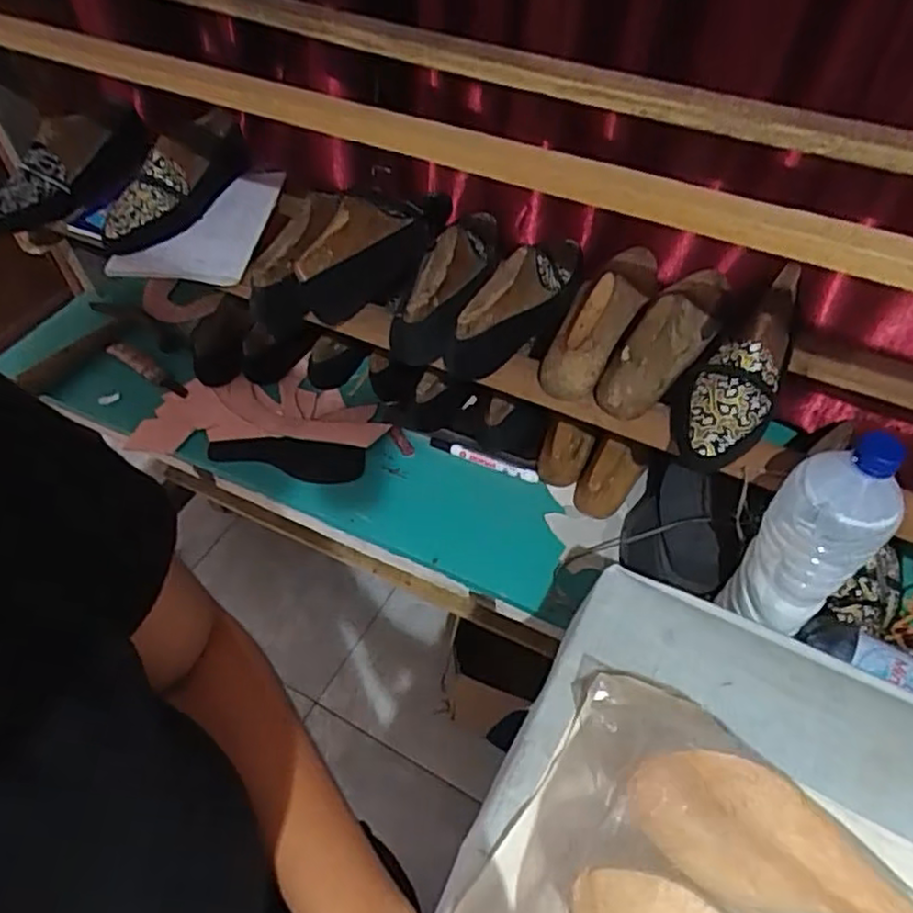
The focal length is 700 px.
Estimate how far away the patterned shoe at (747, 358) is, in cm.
67.1
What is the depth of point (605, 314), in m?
0.69
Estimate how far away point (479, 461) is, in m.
0.88
